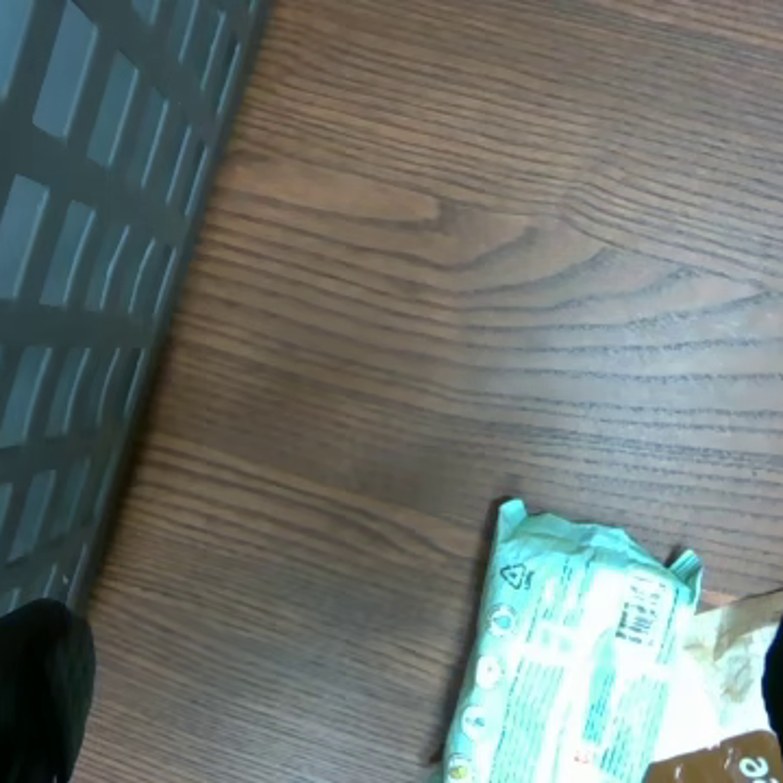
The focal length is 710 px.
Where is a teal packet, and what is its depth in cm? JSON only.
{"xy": [586, 610], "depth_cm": 25.7}
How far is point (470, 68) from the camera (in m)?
0.28
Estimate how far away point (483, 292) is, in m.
0.28
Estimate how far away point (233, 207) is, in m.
0.29
